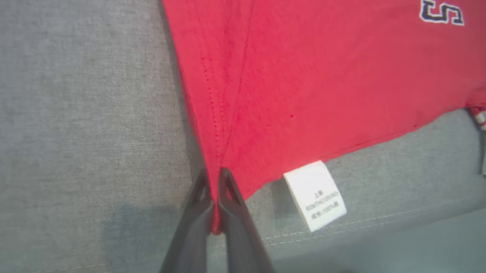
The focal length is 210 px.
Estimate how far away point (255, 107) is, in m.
0.117
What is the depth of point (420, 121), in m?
0.149
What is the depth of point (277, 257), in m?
0.130
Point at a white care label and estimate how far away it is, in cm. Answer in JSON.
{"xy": [315, 195], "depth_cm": 11.2}
